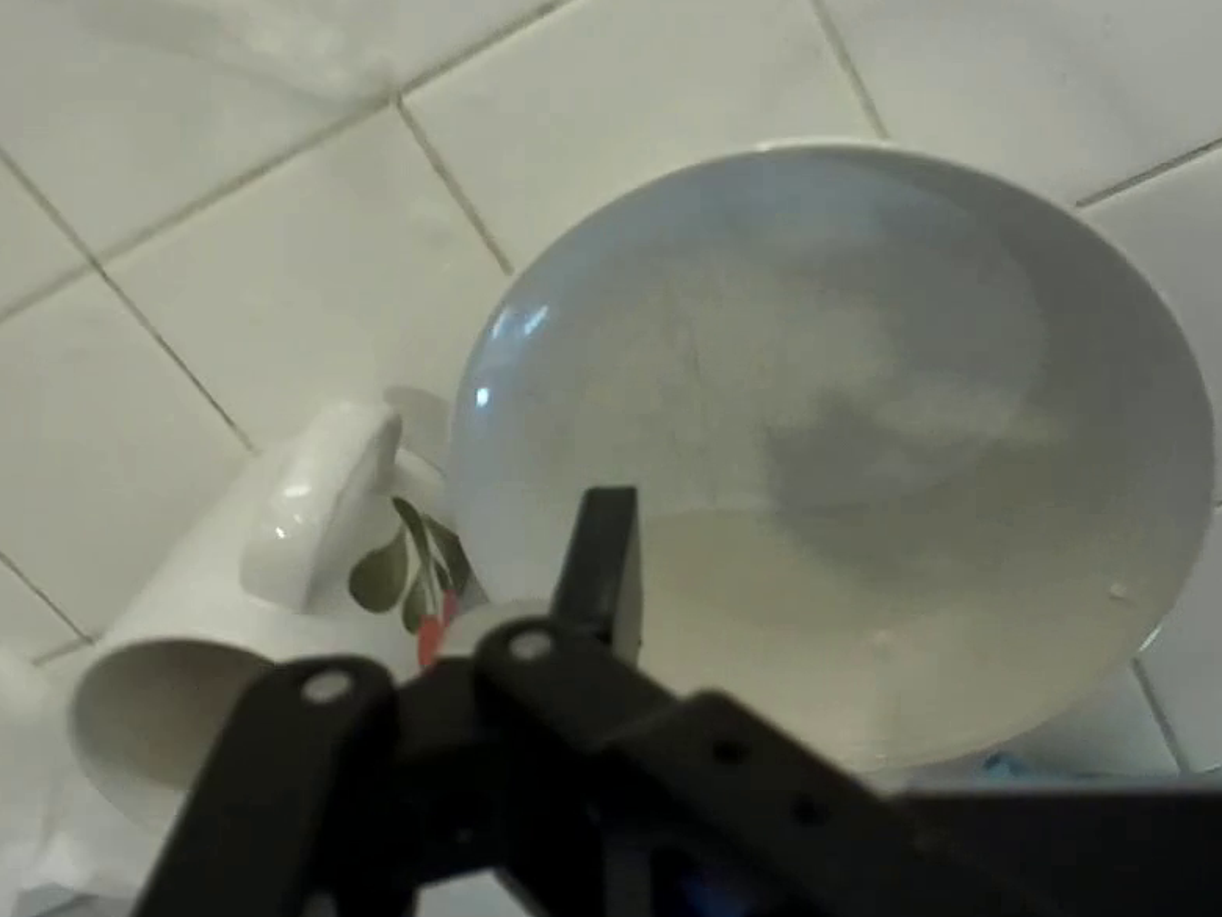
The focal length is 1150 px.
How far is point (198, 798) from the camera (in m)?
0.094
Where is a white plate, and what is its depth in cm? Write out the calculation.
Pixel: (818, 345)
Endpoints: (512, 283), (1179, 591)
Size in pixels = √((1179 - 512)² + (591 - 283)²) = 735 px
Real size ≈ 20.8 cm
Distance = focal length · real size / size in pixels = 1150 · 20.8 / 735 = 32.5 cm
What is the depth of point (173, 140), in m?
0.322
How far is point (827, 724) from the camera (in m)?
0.379
